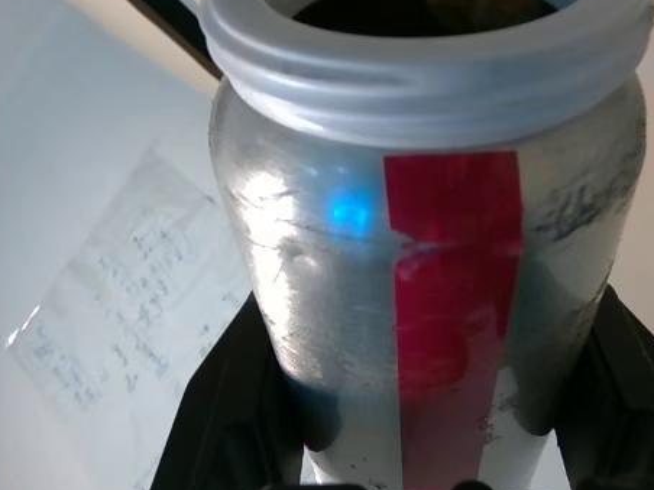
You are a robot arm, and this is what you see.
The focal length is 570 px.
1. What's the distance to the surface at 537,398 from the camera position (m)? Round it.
0.08 m.
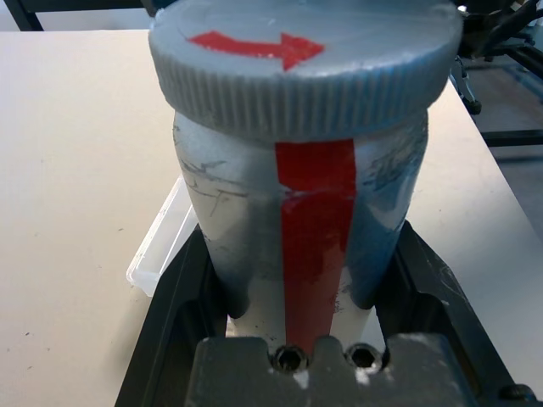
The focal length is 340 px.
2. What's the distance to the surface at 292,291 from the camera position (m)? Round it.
0.07 m.
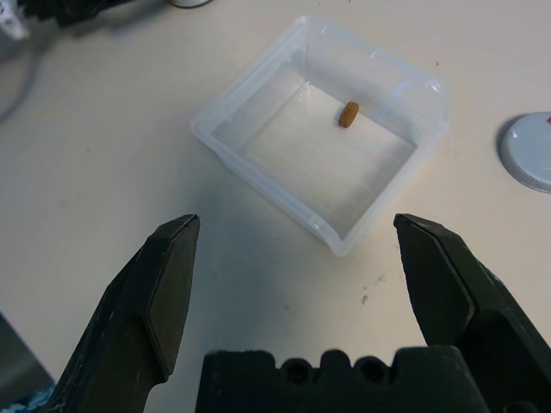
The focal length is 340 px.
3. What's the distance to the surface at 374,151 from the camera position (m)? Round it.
0.22 m.
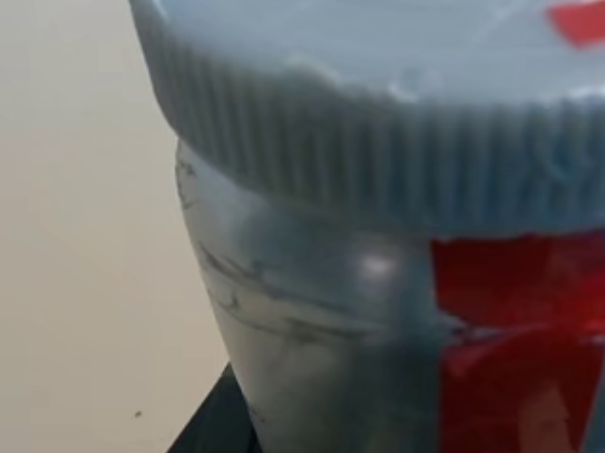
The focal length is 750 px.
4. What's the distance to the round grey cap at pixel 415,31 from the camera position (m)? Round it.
0.05 m.
